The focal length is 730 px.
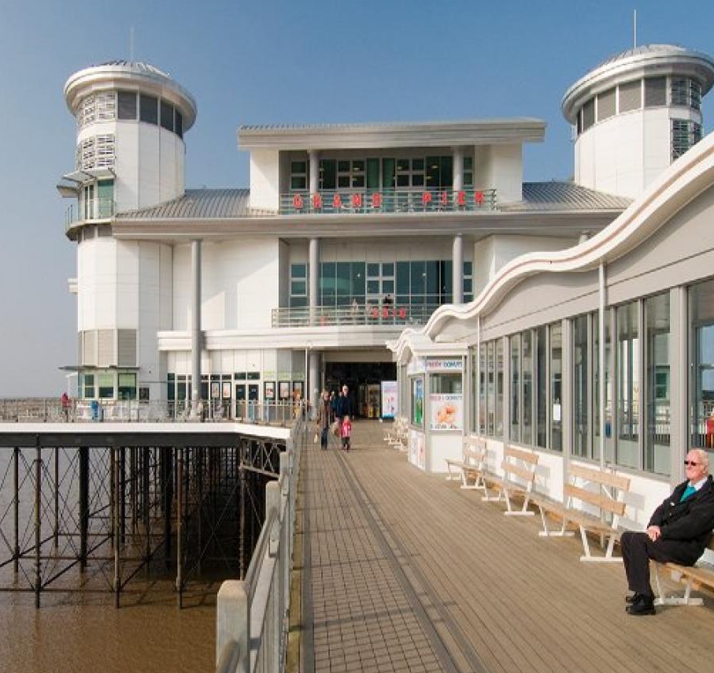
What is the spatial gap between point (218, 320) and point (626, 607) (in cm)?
3175

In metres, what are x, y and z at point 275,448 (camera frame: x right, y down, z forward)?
(-2.21, 3.06, 19.83)

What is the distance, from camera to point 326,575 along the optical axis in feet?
22.4

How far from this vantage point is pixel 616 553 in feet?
25.4

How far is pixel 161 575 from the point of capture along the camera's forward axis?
20958 millimetres

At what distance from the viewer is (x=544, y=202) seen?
35785mm

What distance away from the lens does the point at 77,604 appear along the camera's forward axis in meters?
18.5

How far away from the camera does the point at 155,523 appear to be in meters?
28.7

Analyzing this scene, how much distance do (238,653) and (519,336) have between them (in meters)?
10.6

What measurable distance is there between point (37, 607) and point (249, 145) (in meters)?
23.7

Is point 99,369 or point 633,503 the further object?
point 99,369

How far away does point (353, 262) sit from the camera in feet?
117

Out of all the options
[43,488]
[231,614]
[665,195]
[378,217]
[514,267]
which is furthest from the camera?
[43,488]

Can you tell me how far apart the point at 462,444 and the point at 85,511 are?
42.1 feet

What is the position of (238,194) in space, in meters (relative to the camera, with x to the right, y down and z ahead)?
(-6.37, -7.62, 38.85)

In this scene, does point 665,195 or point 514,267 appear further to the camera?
point 514,267

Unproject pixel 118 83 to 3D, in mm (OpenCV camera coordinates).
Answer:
(-11669, -12345, 35400)

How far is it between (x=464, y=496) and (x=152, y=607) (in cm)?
1008

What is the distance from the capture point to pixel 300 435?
1790cm

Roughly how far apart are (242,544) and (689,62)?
31316mm

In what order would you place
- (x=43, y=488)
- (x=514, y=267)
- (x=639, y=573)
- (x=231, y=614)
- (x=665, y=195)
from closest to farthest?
(x=231, y=614) < (x=639, y=573) < (x=665, y=195) < (x=514, y=267) < (x=43, y=488)

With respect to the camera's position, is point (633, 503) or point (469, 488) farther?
point (469, 488)

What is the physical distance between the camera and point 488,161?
118 ft
